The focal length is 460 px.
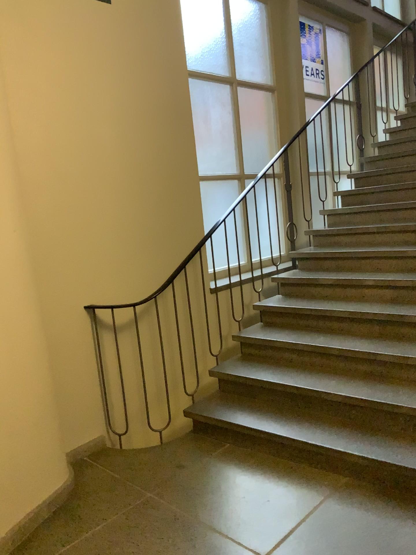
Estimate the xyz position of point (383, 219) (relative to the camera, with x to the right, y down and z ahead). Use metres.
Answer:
(1.51, -0.45, 3.96)

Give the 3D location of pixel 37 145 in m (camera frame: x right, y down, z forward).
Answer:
(-0.96, -0.71, 2.61)

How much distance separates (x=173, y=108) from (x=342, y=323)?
1.96m

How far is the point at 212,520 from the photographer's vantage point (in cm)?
209

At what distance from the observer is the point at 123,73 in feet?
9.98

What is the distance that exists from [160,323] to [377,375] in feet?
4.78

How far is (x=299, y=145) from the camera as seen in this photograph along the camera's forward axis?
458 cm

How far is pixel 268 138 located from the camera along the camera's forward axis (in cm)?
470

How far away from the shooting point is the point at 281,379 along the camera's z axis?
9.61ft

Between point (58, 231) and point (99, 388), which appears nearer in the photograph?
point (58, 231)

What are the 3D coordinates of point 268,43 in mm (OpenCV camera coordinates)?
(604, -2232, 4520)

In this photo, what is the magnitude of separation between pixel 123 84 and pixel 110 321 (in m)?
1.55

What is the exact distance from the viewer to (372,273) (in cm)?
358

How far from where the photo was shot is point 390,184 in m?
4.19

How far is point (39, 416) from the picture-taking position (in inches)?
89.6

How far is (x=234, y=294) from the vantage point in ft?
12.5

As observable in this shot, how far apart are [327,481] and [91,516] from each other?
1.16 meters

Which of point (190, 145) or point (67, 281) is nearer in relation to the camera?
point (67, 281)

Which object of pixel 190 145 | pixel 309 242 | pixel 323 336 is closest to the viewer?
pixel 323 336

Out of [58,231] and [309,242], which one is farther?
[309,242]

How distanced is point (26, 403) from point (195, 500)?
943mm

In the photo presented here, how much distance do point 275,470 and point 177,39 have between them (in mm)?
2978

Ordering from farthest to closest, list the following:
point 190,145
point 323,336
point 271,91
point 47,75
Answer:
point 271,91
point 190,145
point 323,336
point 47,75
